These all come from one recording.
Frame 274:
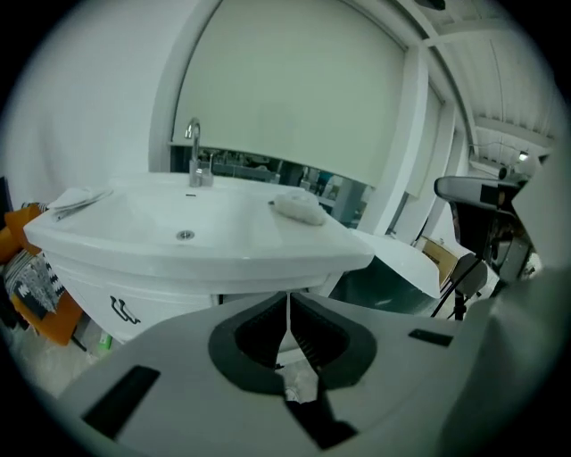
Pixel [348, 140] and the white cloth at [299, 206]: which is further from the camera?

pixel [348, 140]

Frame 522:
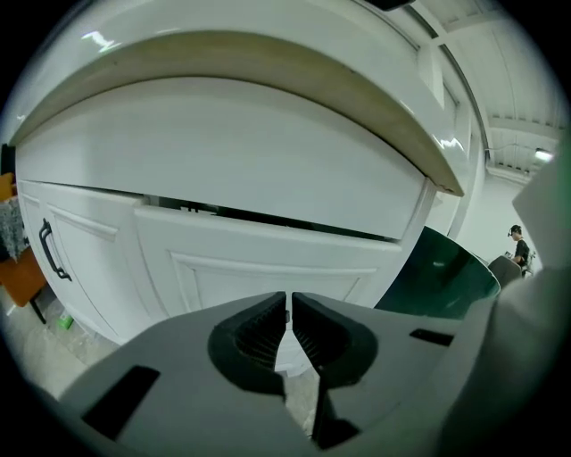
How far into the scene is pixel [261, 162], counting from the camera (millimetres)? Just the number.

90

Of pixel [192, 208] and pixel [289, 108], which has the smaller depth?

pixel [289, 108]

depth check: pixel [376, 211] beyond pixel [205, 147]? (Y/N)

Y

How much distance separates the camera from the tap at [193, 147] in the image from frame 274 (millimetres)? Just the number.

399

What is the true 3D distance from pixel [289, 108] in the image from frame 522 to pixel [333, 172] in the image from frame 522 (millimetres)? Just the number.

59

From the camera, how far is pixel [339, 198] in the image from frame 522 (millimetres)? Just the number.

112

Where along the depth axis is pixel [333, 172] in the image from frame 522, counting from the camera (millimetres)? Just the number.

102

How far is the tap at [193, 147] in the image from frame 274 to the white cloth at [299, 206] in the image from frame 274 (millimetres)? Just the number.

452

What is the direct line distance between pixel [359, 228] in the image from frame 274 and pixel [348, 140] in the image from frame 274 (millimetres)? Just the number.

821

